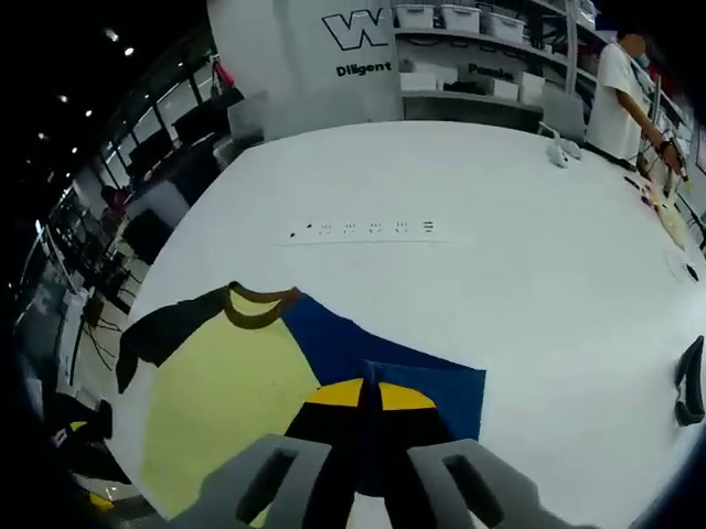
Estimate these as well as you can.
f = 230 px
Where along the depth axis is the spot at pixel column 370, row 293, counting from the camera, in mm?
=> around 298 millimetres
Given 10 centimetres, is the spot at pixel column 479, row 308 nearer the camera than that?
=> no
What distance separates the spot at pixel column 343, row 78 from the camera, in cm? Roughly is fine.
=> around 167 centimetres
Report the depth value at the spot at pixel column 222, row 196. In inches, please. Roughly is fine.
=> around 22 inches
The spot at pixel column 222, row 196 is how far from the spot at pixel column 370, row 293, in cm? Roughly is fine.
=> around 57 centimetres
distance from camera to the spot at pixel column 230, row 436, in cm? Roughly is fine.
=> around 20 centimetres
